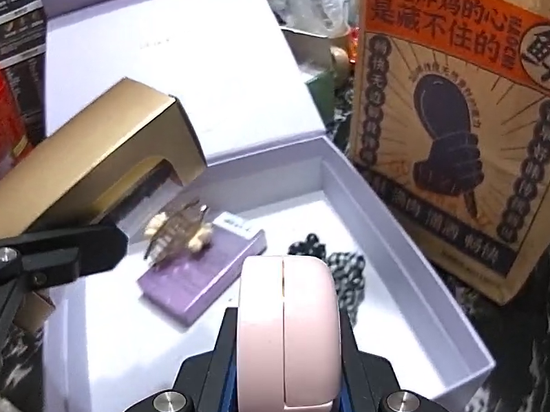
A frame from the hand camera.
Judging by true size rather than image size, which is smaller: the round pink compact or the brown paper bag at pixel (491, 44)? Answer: the round pink compact
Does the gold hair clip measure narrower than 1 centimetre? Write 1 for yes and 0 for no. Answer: 0
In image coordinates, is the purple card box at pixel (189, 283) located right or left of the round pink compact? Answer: left
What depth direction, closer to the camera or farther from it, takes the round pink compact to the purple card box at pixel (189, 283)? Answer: farther
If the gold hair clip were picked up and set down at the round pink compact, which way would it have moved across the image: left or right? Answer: right
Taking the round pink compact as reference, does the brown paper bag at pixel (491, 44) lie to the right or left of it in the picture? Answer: right
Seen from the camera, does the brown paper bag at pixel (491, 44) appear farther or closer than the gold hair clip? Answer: closer
